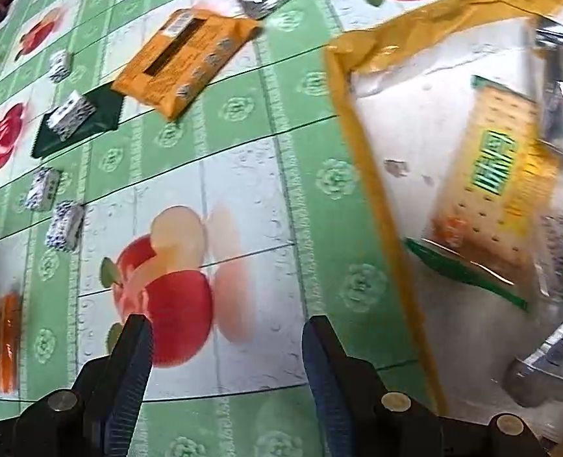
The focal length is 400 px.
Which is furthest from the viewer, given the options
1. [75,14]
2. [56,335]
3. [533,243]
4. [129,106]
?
[75,14]

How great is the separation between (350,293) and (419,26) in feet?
0.456

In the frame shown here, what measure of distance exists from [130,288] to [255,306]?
0.079 metres

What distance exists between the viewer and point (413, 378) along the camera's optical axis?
0.521 ft

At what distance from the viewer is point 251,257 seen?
203 mm

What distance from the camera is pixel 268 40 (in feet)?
0.850

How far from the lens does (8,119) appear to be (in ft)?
1.138

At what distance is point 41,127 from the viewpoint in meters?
0.301

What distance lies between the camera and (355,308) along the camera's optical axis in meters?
0.178

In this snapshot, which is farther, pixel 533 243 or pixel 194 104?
pixel 194 104

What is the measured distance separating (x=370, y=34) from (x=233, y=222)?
122 mm

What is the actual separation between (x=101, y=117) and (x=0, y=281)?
0.513 ft

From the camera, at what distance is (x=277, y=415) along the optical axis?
169mm

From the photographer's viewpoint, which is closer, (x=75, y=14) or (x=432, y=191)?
(x=432, y=191)

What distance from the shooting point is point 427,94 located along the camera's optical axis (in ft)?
0.659

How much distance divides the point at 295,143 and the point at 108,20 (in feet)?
0.923

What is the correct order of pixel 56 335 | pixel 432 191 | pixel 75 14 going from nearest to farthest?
pixel 432 191
pixel 56 335
pixel 75 14

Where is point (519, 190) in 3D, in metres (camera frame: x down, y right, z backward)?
(-0.015, 0.103, -0.149)

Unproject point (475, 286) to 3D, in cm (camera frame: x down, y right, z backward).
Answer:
(2.5, 8.4, -15.7)

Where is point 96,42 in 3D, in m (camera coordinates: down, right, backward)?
(-0.188, -0.180, -0.337)

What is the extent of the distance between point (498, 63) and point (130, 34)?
1.003 feet

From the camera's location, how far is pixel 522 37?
187 mm

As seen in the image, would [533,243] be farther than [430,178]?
No
